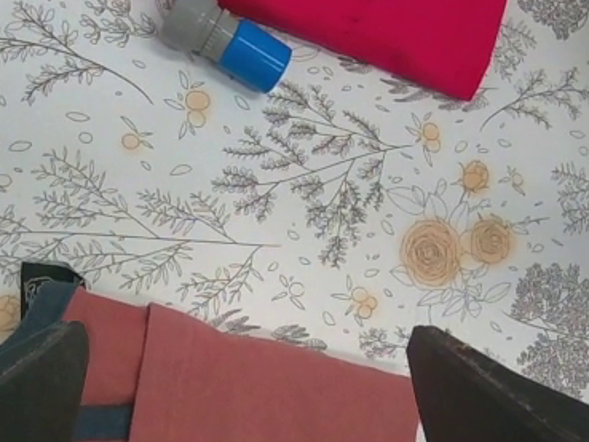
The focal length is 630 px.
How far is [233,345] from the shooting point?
0.977 ft

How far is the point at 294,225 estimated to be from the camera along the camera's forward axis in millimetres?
342

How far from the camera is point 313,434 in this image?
304 mm

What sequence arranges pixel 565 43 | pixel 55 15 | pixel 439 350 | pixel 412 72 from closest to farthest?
pixel 439 350, pixel 55 15, pixel 412 72, pixel 565 43

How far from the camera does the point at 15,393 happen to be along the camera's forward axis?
0.336 ft

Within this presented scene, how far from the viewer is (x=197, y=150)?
1.085ft

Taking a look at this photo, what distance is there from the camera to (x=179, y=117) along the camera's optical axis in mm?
330

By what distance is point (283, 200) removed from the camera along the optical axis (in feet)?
1.123

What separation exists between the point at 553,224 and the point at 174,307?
23.9 cm

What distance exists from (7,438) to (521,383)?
3.40 inches

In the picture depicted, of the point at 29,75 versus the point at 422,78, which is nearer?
the point at 29,75

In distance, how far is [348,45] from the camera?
1.171 feet

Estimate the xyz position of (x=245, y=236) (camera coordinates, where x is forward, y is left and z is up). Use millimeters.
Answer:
(332, 27, -9)

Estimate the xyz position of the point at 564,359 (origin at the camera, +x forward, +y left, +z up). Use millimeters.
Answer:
(386, -164, -85)

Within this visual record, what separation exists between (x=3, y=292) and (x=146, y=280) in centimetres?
6.8

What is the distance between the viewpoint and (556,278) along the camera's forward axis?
39.2 centimetres

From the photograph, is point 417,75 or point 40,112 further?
point 417,75

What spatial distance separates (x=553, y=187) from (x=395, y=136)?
0.111 metres

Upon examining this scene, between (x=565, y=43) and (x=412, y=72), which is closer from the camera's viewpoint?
(x=412, y=72)

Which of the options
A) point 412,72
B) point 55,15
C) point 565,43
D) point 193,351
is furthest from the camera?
point 565,43

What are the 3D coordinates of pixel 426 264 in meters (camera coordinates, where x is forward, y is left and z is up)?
(0.365, -0.076, -0.025)

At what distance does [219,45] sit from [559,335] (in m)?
0.263

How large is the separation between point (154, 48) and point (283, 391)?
0.621 feet
